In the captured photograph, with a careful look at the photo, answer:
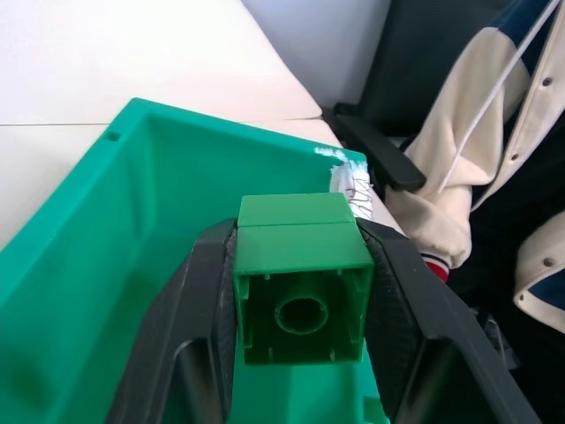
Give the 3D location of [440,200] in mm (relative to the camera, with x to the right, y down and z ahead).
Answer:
(263, -19, 557)

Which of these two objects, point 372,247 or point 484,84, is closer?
point 372,247

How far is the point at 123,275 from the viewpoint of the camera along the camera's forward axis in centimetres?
19.4

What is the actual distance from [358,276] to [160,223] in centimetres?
17.0

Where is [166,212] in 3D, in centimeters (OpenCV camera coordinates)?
(-6.9, 0.1, 21.7)

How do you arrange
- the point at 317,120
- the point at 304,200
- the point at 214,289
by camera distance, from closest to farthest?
the point at 214,289, the point at 304,200, the point at 317,120

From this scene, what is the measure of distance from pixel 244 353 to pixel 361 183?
0.119 metres

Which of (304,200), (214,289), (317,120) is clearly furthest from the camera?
(317,120)

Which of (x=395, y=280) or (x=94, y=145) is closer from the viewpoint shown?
(x=395, y=280)

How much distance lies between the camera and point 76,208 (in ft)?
0.440

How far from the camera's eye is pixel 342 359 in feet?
0.282

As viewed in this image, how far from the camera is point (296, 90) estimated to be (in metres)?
0.424

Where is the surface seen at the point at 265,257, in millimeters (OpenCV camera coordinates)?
(-3, 10, 78)

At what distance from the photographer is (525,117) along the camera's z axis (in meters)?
0.459

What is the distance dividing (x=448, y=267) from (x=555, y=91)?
11.10 inches

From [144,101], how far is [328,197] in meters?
0.131

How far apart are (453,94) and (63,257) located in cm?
56.2

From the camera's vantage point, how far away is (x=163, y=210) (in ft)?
0.711

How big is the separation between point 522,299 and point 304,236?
642mm

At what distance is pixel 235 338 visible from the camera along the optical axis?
0.249 ft

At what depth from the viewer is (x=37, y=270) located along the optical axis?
0.388 ft

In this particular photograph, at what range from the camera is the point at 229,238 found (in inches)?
3.20

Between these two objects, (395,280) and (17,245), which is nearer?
(395,280)
